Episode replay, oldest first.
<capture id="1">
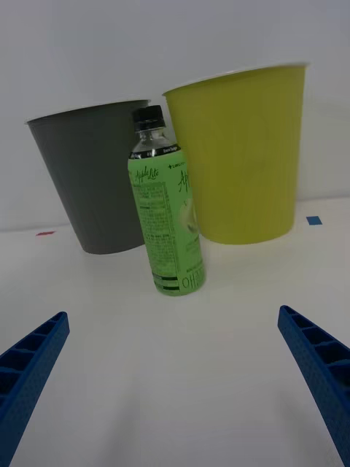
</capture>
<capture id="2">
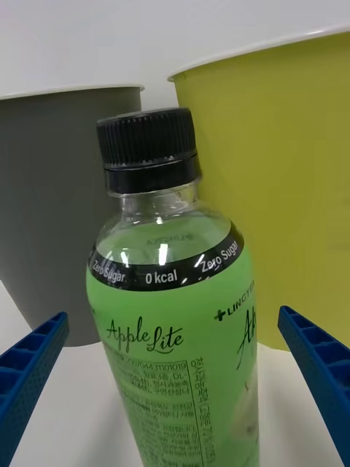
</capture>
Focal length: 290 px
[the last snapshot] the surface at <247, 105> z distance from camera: 16 cm
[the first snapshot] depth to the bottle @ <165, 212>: 29 cm
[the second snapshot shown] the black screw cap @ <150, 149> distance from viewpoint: 8 cm
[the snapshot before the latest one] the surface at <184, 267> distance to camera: 32 cm
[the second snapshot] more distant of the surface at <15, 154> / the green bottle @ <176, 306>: The surface at <15, 154>
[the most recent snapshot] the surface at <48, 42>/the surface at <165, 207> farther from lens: The surface at <48, 42>
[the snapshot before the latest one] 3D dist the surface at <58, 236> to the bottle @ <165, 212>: 41 cm
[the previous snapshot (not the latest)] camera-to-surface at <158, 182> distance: 28 cm
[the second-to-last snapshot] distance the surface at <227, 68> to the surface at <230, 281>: 38 cm
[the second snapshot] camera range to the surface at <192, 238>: 9 cm
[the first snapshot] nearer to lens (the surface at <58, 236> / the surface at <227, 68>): The surface at <227, 68>
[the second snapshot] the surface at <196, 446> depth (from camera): 11 cm
